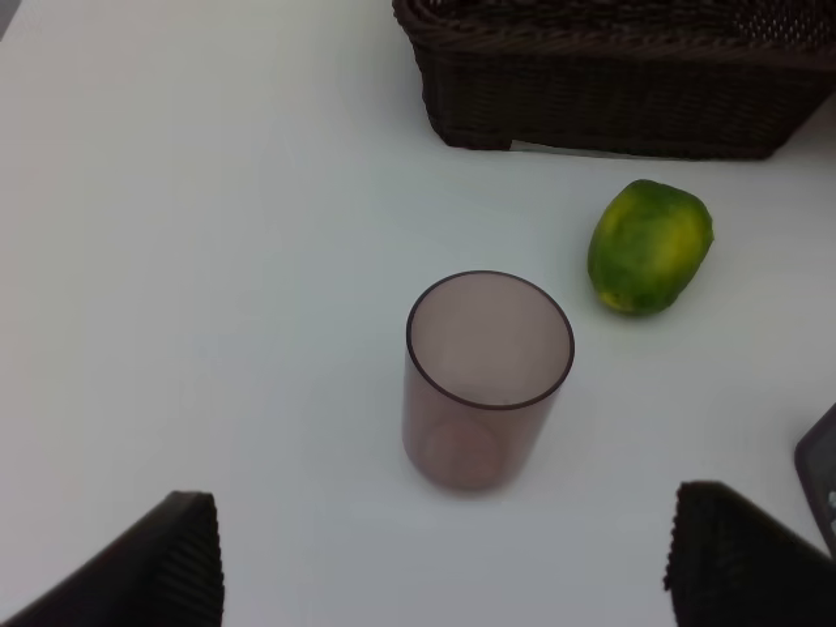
- finger-to-green round fruit gap: 333 mm
- TCP to the translucent mauve plastic cup along tool axis: 242 mm
- required lateral move for the translucent mauve plastic cup: Right
